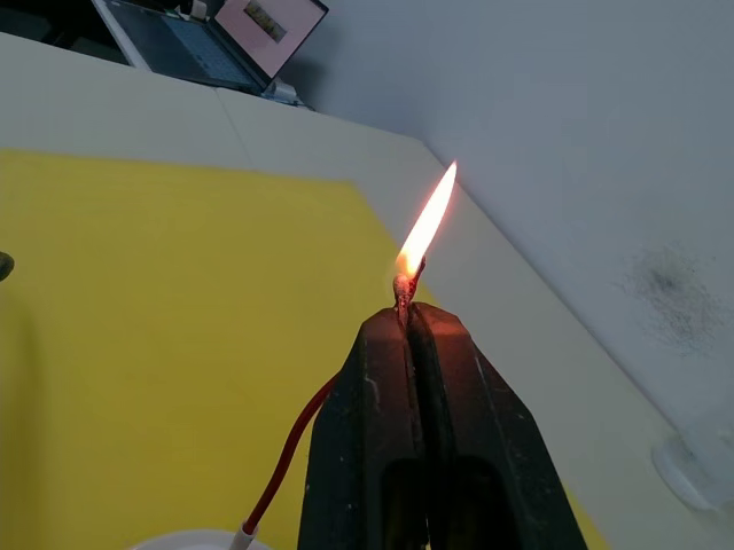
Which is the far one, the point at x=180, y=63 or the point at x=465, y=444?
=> point at x=180, y=63
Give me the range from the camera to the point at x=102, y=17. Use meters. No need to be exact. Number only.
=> 0.87
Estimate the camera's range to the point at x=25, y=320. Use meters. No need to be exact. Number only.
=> 0.23
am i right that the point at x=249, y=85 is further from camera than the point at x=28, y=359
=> yes
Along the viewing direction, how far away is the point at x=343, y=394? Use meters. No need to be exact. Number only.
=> 0.07
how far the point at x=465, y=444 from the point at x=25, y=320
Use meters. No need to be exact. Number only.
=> 0.25
